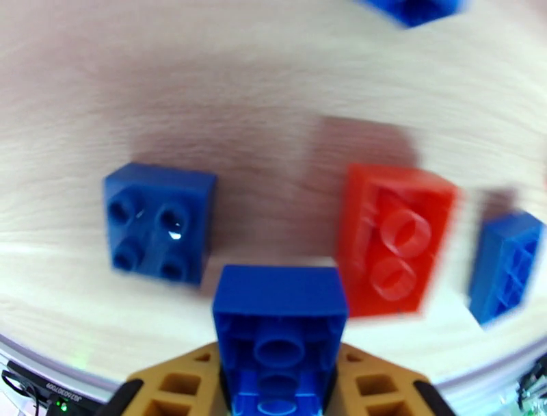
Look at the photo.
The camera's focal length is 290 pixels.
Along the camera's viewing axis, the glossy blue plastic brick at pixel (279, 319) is 6.6 cm out.
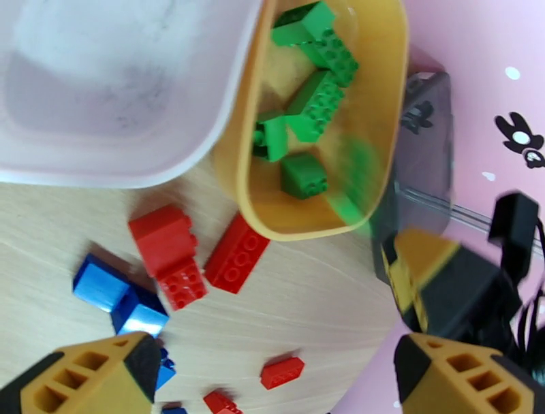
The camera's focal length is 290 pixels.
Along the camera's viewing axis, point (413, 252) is 15.2 cm out.
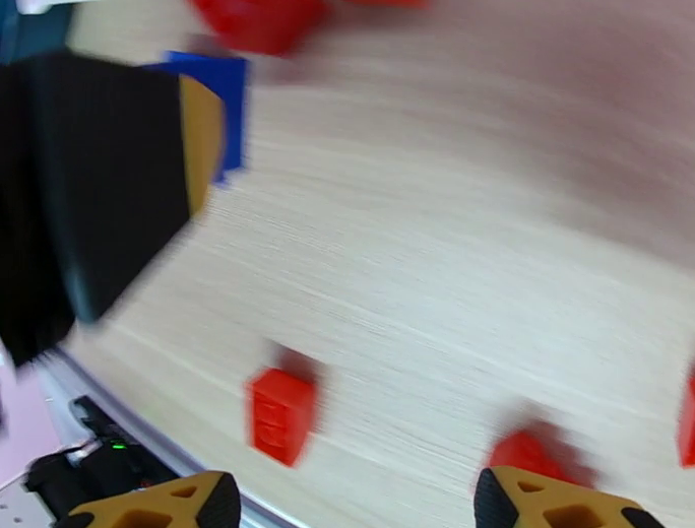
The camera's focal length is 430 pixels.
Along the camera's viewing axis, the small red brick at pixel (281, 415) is 20.5 cm out.
